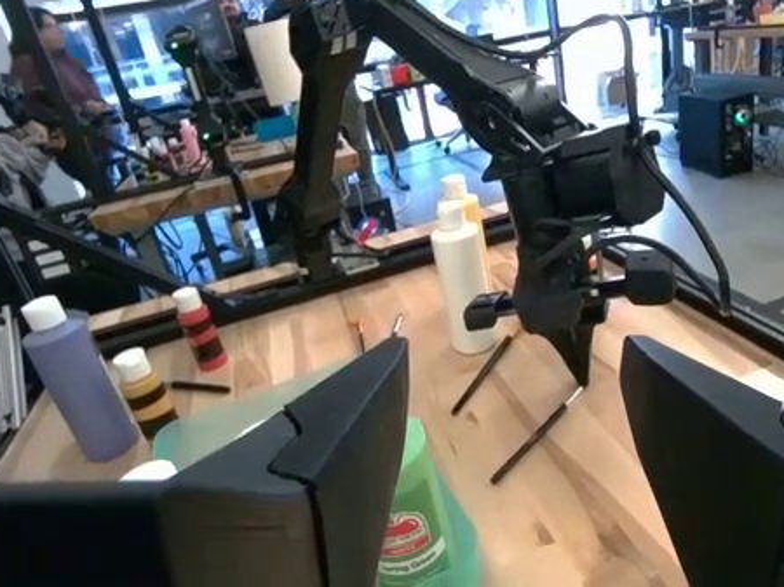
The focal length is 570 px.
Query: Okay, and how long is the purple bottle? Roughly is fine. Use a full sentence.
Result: The estimated length of the purple bottle is 17 cm.
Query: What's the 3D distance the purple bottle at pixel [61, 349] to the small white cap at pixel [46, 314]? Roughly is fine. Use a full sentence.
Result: The straight-line distance between the purple bottle at pixel [61, 349] and the small white cap at pixel [46, 314] is 3 cm.
